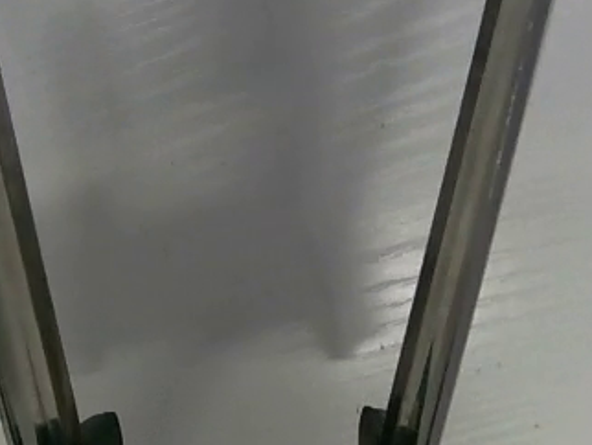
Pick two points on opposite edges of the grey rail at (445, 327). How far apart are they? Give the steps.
Physical span ≈ 1.4 cm
Endpoints: (408, 318), (467, 333)
Span in pixels = √((467 − 408)² + (333 − 318)²) = 61 px
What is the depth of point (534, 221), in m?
0.154
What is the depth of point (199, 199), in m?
0.148
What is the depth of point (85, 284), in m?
0.156
